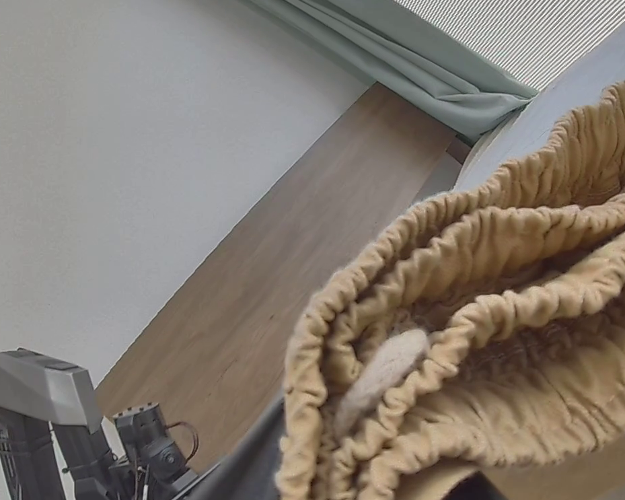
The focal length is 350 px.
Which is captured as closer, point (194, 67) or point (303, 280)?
point (303, 280)

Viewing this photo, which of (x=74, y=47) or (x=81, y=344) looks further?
(x=74, y=47)

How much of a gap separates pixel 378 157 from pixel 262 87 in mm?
521

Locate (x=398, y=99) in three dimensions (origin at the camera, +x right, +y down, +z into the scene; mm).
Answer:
(336, -593, 1272)

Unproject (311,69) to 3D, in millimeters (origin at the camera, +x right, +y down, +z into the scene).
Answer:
(-12, -728, 1306)

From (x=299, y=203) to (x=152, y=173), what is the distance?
1.624 ft

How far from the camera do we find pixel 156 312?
0.968m

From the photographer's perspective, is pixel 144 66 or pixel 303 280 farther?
pixel 144 66

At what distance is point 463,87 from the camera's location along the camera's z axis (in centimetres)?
105.4

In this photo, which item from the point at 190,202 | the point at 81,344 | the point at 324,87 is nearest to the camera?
the point at 81,344

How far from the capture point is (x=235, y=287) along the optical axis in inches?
39.24

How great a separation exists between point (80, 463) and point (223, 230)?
2.686ft

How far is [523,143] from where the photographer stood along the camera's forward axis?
0.781 m

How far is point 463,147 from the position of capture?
4.168 feet

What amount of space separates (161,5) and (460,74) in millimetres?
1313

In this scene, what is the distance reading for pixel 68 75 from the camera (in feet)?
3.685

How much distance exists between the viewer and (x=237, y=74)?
4.075 ft

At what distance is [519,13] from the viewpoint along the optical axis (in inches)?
31.79

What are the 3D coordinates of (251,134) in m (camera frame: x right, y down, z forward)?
(-0.220, -0.400, 1.183)

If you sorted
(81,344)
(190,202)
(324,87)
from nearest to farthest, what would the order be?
(81,344), (190,202), (324,87)

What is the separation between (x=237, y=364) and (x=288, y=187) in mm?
553

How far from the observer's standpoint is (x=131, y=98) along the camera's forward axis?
114.0cm

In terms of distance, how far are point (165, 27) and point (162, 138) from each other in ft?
1.861
